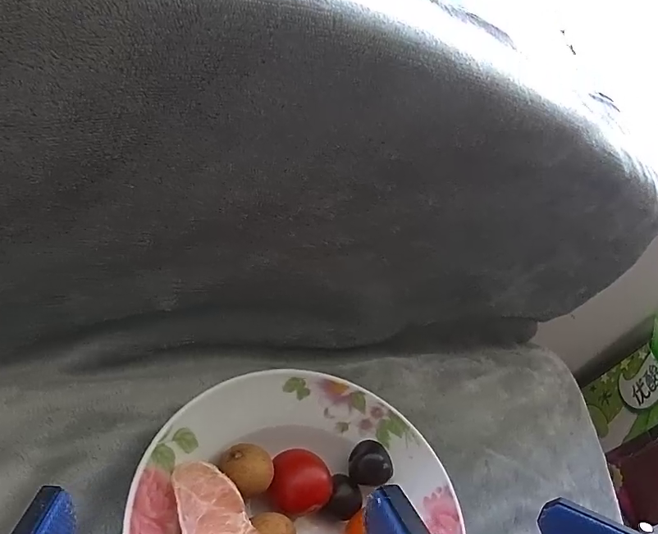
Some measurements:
Question: Point to the floral plate, then give the depth in cm. Not visible? Then just say "N/A".
Answer: (383,415), 26.3 cm

Question: Checking: how far is the surface at (153,449) from my camera right now?
Answer: Roughly 18.9 cm

